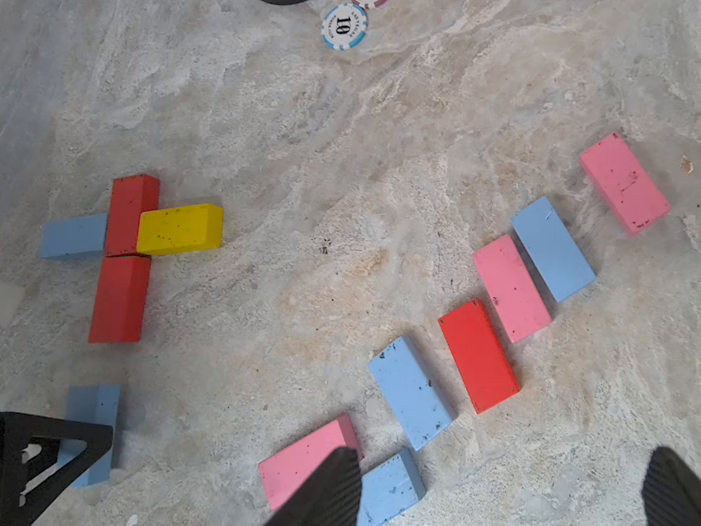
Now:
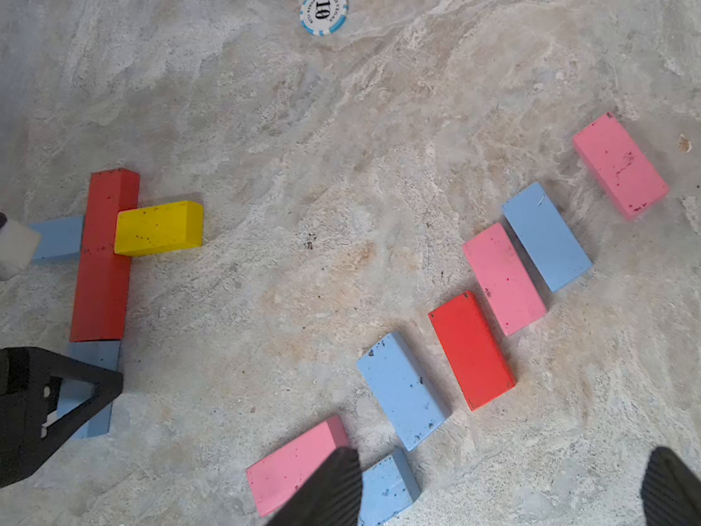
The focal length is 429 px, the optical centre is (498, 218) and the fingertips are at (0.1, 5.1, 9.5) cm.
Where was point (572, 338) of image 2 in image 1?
[575, 347]
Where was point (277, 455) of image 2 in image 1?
[288, 451]
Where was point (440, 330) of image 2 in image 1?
[448, 335]
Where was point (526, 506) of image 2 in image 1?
[527, 508]
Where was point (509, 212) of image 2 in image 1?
[517, 224]
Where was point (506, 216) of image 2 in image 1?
[514, 228]
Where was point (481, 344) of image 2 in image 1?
[487, 350]
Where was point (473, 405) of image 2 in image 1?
[478, 408]
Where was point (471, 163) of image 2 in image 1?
[482, 177]
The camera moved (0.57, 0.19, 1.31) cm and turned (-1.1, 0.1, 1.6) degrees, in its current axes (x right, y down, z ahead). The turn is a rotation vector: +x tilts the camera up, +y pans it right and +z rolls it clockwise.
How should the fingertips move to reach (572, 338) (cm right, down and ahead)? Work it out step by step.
Match in image 1: (575, 347)
Lens distortion: small
Without the rotation = (575, 347) rotated by (1.1, -0.1, -1.6) degrees = (577, 336)
Disparity in x = 577 - 572 = 5 px, too small to triangulate
Depth ≈ 26.1 cm
Right of the camera ≈ 4.6 cm
Down from the camera ≈ 6.8 cm
From the fingertips = (right, down, depth) - fingertips = (4.6, 6.8, 26.1) - (0.1, 5.1, 9.5) = (4.5, 1.7, 16.6) cm
Is that point where the fingertips would close? no
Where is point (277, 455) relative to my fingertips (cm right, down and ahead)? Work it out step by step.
Match in image 1: (288, 451)
Lens distortion: small
Without the rotation = (288, 451) rotated by (1.1, -0.1, -1.6) degrees = (296, 446)
Disparity in x = 296 - 277 = 19 px
Pixels from centre = 296 - 498 = -202 px
Depth = (focal length × move right - pixels from centre × move ahead) / disparity = (429 × 0.57 - (-202) × 1.31) / 19 = (244.53 - (-264.62)) / 19 = 509.15 / 19 = 26.8 cm
Right of the camera ≈ -13.8 cm
Down from the camera ≈ 13.8 cm
From the fingertips = (right, down, depth) - fingertips = (-13.8, 13.8, 26.8) - (0.1, 5.1, 9.5) = (-13.9, 8.7, 17.3) cm
Is that point where the fingertips would close? no
